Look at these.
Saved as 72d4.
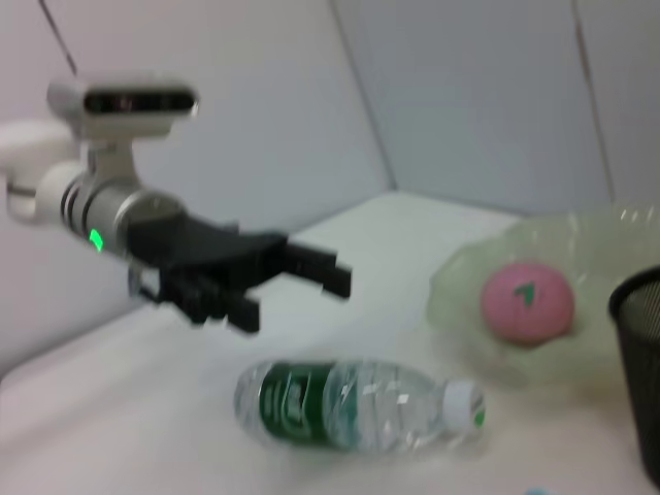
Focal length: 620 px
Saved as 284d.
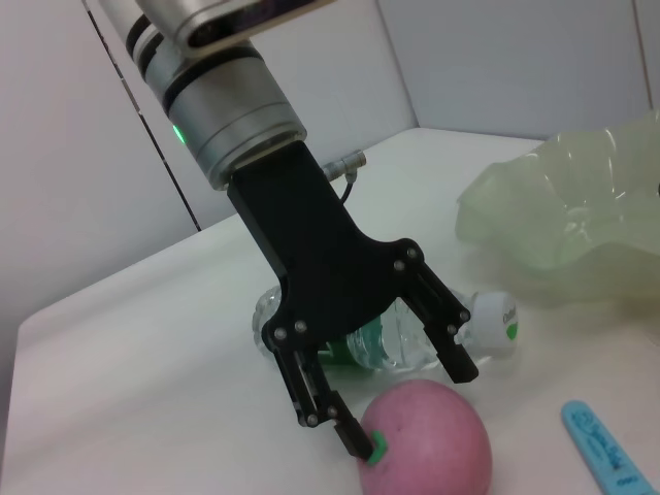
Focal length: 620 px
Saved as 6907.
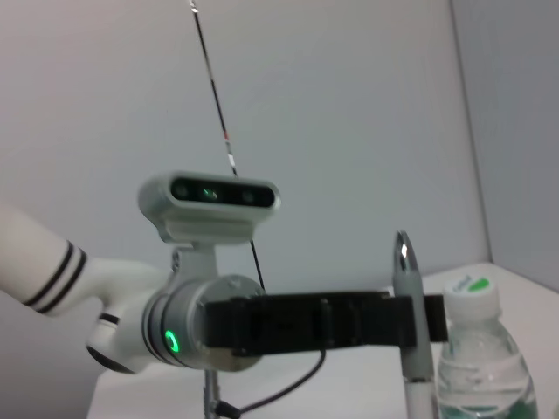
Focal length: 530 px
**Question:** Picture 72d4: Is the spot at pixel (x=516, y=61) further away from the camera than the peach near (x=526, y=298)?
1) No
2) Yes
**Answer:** 2)

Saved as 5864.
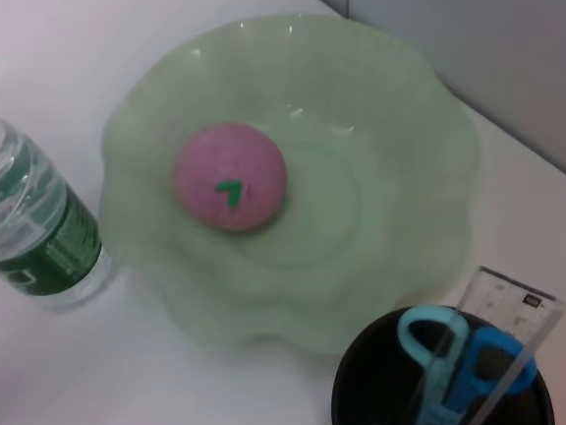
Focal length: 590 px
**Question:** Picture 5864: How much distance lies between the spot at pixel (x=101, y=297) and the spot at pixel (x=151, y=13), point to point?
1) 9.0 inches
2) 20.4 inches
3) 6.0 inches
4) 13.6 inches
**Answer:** 1)

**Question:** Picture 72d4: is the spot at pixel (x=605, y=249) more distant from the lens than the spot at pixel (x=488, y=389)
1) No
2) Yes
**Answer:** 2)

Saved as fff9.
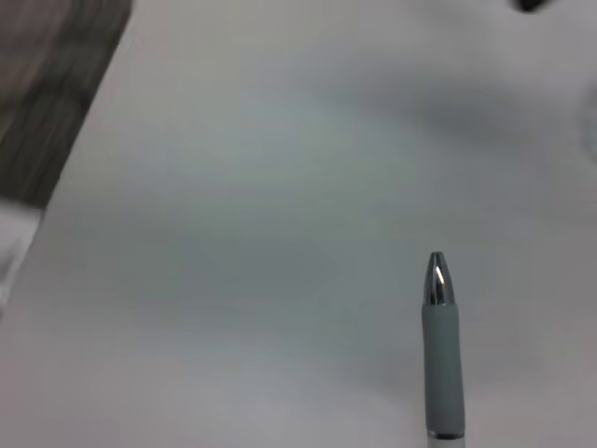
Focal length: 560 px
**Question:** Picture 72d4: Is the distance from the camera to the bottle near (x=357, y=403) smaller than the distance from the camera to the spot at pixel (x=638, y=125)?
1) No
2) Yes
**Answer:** 2)

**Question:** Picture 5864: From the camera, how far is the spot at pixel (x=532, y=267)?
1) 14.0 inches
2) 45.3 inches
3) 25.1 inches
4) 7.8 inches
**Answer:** 1)

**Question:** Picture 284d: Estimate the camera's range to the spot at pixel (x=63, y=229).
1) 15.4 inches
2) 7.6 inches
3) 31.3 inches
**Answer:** 3)

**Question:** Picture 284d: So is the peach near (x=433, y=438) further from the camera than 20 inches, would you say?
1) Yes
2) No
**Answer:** 2)

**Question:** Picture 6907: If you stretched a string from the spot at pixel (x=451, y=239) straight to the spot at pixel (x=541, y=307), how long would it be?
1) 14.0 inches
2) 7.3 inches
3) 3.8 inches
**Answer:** 2)

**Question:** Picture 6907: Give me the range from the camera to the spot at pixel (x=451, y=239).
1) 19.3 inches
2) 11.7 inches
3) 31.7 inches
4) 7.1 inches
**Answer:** 3)

